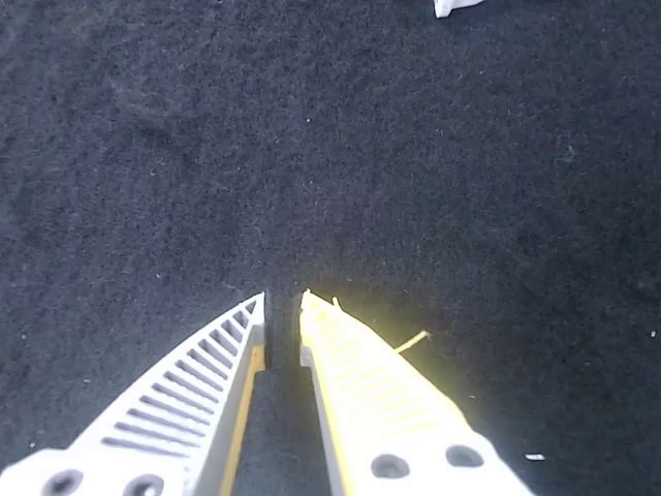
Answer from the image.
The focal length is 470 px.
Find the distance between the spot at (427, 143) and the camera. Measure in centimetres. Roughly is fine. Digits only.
15
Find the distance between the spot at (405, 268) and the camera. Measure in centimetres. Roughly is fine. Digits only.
14
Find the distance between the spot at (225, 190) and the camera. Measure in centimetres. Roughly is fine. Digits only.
15
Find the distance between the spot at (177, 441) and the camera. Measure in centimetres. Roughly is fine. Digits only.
8
